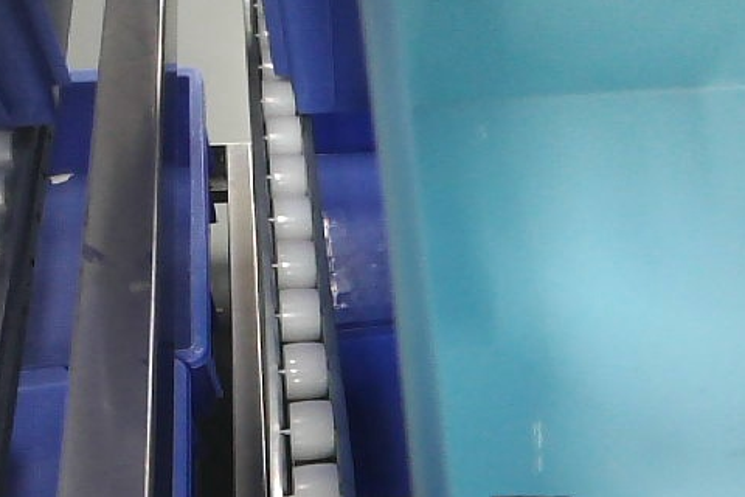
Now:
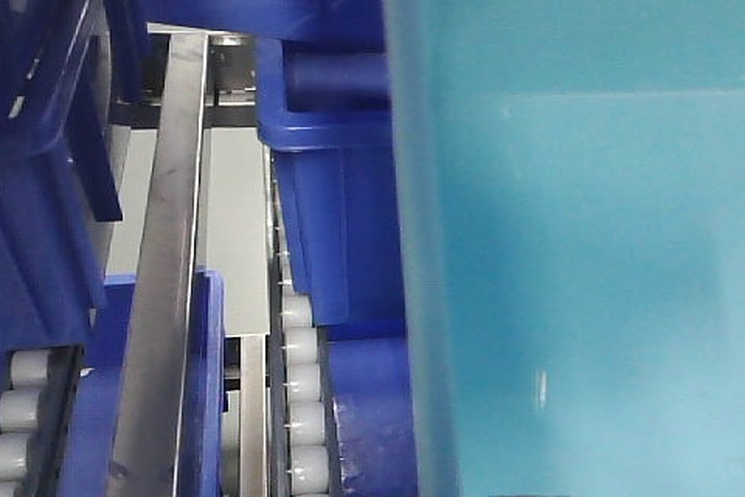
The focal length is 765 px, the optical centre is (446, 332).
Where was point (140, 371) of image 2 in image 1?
[110, 154]
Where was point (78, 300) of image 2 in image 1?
[39, 75]
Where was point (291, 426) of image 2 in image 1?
[275, 220]
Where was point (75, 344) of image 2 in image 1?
[40, 125]
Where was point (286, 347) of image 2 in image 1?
[268, 136]
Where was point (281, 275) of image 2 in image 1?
[261, 58]
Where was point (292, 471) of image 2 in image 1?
[277, 265]
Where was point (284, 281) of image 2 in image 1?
[264, 65]
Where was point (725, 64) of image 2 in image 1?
out of view
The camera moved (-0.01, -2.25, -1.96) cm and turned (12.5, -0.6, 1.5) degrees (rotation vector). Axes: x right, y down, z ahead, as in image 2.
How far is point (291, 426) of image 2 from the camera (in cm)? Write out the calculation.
In image 1: (275, 220)
Lens distortion: small
Without the rotation = (275, 220) rotated by (-12.5, 0.6, -1.5) degrees = (284, 392)
Disparity in y = 392 - 426 = -34 px
Pixels from centre = 392 - 332 = 60 px
Depth = (focal length * move down - pixels from centre * move ahead) / disparity = (765 * (-2.25) - 60 * (-1.96)) / (-34) = (-1721.25 - (-117.6)) / (-34) = -1603.65 / (-34) = 47.2 cm
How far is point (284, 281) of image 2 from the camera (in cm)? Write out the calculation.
In image 1: (264, 65)
Lens distortion: small
Without the rotation = (264, 65) rotated by (-12.5, 0.6, -1.5) degrees = (277, 246)
Disparity in y = 246 - 281 = -35 px
Pixels from centre = 246 - 332 = -86 px
Depth = (focal length * move down - pixels from centre * move ahead) / disparity = (765 * (-2.25) - (-86) * (-1.96)) / (-35) = (-1721.25 - 168.56) / (-35) = -1889.81 / (-35) = 54.0 cm
